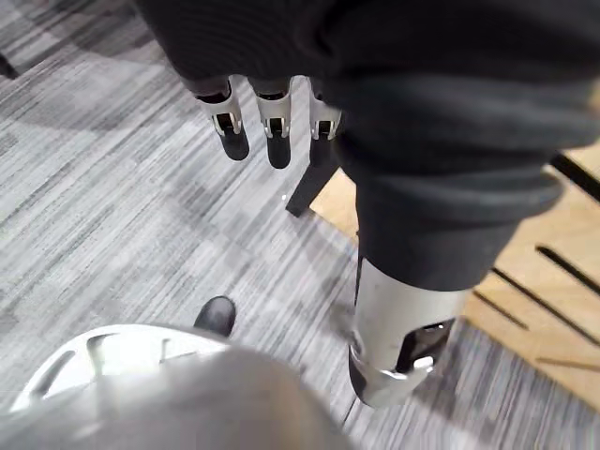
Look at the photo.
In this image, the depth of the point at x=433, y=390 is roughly 0.649m.
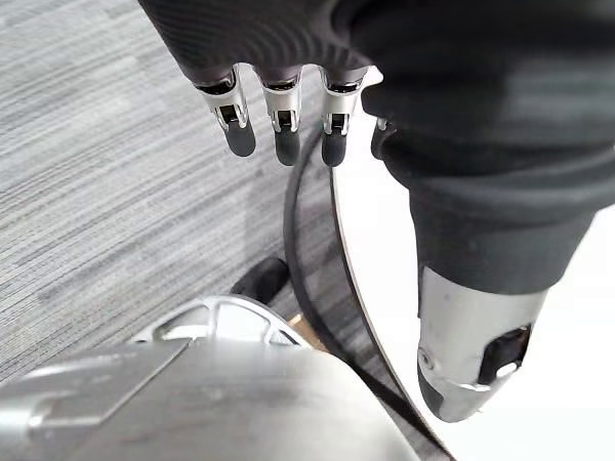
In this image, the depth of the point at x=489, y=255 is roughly 0.061m.
